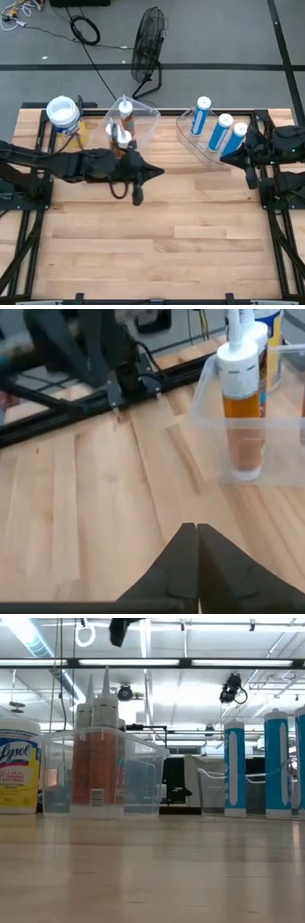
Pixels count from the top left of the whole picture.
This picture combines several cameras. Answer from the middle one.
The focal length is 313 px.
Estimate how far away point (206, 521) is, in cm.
48.8
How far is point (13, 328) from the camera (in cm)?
26.0
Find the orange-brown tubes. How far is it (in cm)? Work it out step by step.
Pixel: (239, 400)
Opposite edges: (222, 396), (259, 393)
Apparent size = √((259 − 222)² + (396 − 393)²) = 37 px
True size ≈ 4.7 cm
Distance = focal length × true size / apparent size = 313 × 4.7 / 37 = 39.8 cm
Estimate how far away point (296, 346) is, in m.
0.505
